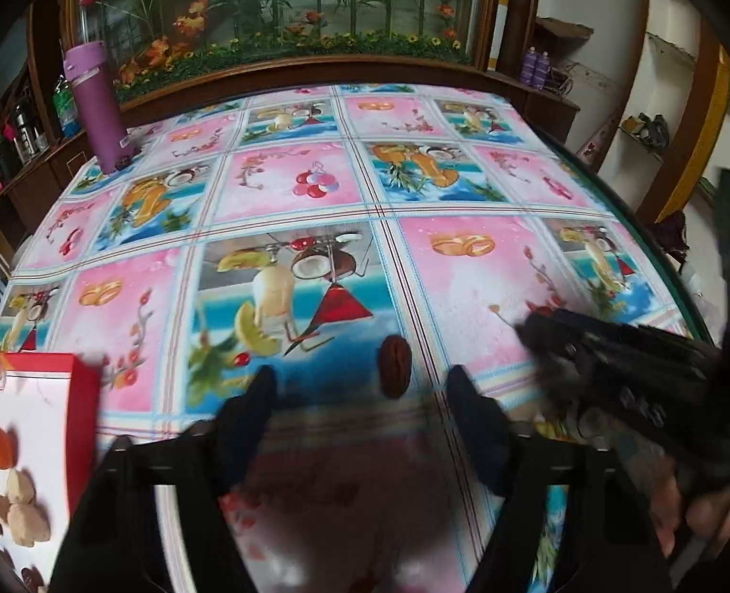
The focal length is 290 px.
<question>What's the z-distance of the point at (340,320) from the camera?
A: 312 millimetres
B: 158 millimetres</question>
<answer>B: 158 millimetres</answer>
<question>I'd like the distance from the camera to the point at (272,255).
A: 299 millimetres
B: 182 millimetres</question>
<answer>B: 182 millimetres</answer>
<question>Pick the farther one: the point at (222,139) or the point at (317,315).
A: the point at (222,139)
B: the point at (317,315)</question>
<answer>A: the point at (222,139)</answer>
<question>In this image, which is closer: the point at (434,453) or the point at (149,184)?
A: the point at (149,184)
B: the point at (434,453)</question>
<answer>B: the point at (434,453)</answer>
